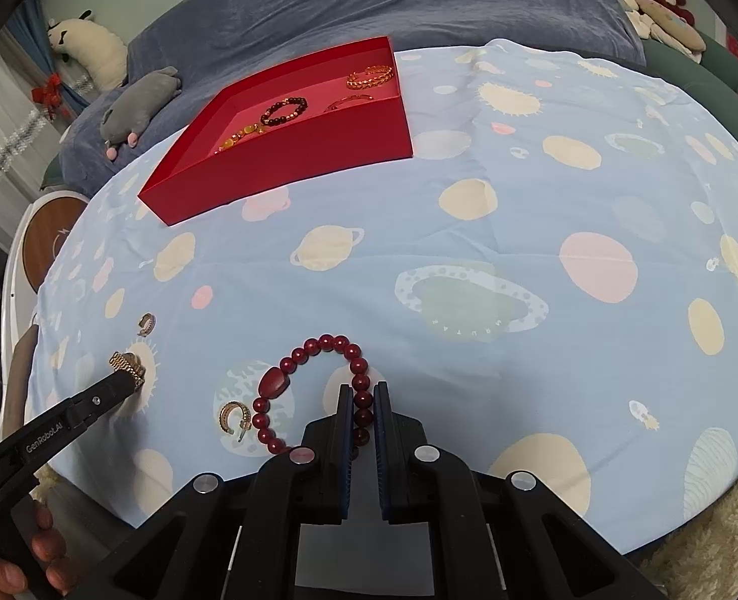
Say which is nearer to the lens: pixel column 102, row 252 or pixel column 507, row 319. Reply in plain English.
That's pixel column 507, row 319.
If you measured straight from pixel column 420, row 202 to pixel column 507, row 319 with a ruler, what would you get? A rough figure will do. Reply in plain English.
It's about 9 cm.
Which is nearest the camera out of pixel column 301, row 334 and pixel column 420, row 202? Reply in plain English.
Pretty sure it's pixel column 301, row 334.
Relative to the camera, is pixel column 532, row 375 farther off than pixel column 166, row 122? Return a boolean.
false
What's the range from the camera to pixel column 316, row 349? A rough figure will do. Reply in plain English.
It's roughly 15 cm from the lens.
How far is pixel column 166, row 122 from pixel column 301, row 334? A rough figure will do. Reply in plain English.
The distance is about 113 cm.
